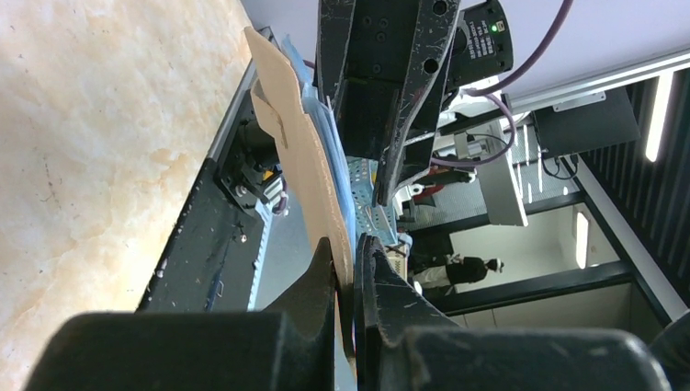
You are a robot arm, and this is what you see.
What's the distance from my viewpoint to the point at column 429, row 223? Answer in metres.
About 5.273 m
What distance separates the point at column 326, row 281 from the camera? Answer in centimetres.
About 10.0 cm
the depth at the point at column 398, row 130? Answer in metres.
About 0.193 m
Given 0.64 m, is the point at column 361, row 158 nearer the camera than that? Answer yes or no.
Yes
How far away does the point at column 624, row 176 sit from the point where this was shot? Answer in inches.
About 157.4 in
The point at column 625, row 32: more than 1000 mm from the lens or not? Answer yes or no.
No
